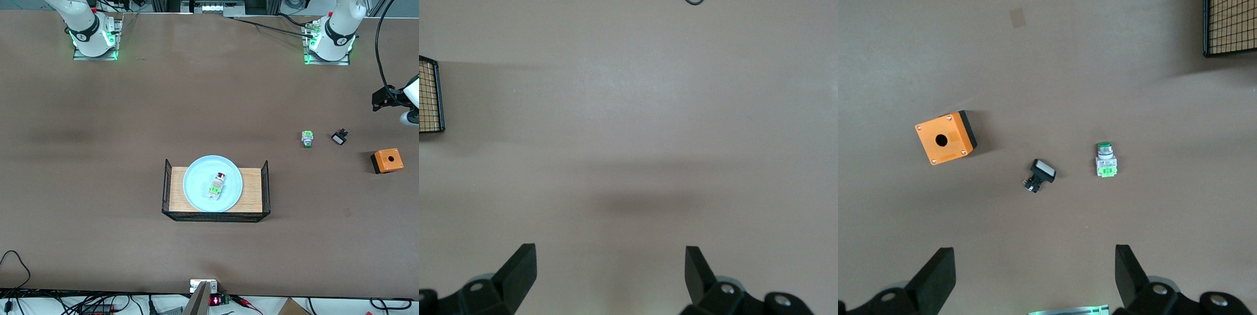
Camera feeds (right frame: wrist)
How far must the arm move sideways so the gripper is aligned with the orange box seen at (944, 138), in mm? left by 187 mm
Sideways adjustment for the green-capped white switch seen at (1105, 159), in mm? right by 107 mm
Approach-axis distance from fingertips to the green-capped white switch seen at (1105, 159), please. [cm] 35.5 cm
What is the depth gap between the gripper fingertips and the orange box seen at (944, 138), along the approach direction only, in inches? 12.9 in
